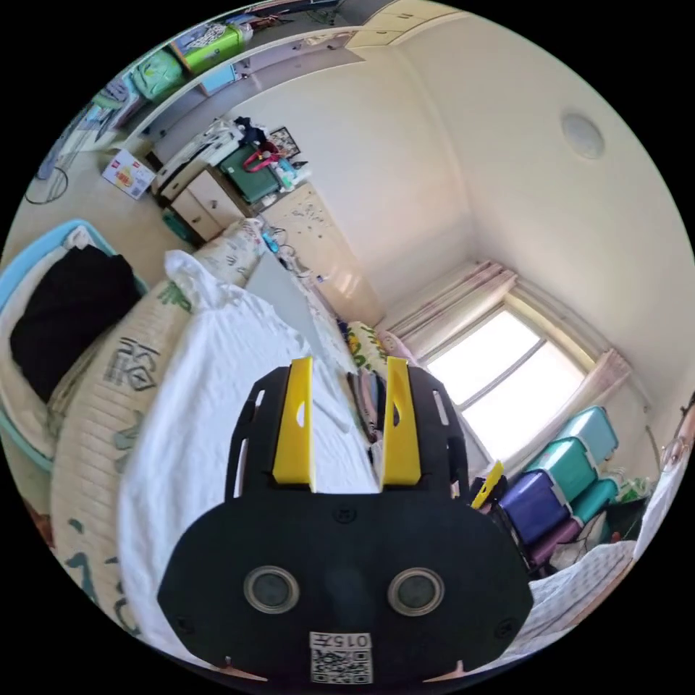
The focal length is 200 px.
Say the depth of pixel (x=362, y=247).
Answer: Pixel (x=362, y=247) sits about 245.6 cm away.
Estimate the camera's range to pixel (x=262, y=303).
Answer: About 60.5 cm.
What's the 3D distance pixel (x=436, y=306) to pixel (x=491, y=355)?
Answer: 107.9 cm
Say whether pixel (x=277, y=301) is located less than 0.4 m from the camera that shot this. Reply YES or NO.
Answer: NO
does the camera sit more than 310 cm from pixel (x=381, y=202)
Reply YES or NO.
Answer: NO
